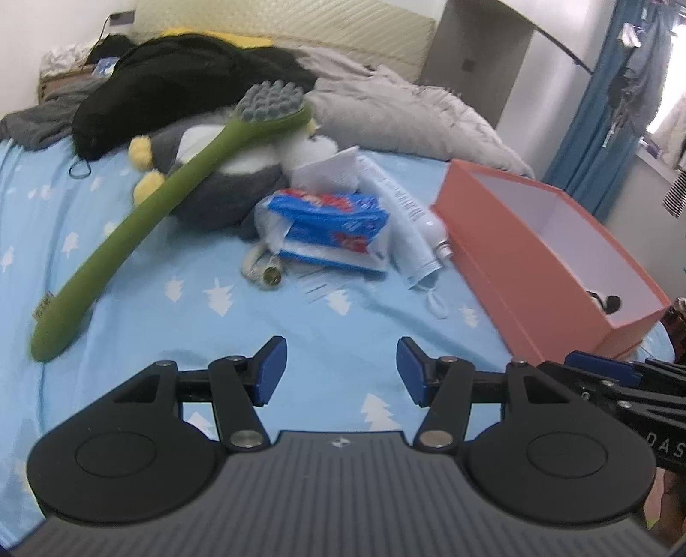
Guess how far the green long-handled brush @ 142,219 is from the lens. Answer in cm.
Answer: 26.3 centimetres.
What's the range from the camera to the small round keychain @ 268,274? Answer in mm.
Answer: 325 millimetres.
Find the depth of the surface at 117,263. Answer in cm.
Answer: 24.5 centimetres.
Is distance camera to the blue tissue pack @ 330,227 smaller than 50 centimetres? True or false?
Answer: True.
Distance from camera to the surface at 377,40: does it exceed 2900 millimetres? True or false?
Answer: False.
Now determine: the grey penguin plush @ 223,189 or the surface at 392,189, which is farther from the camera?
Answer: The surface at 392,189.
